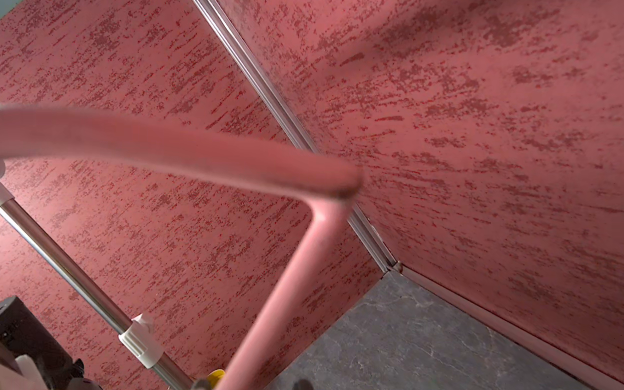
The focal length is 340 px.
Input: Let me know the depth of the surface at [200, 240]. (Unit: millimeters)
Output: 769 millimeters
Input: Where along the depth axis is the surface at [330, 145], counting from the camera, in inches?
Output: 28.8 inches
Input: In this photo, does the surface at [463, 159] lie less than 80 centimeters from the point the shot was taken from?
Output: yep
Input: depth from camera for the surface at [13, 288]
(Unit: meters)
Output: 0.635 meters
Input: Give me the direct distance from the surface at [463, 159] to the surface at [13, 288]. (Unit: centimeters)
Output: 88.3 centimeters
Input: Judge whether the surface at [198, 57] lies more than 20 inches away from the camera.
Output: yep
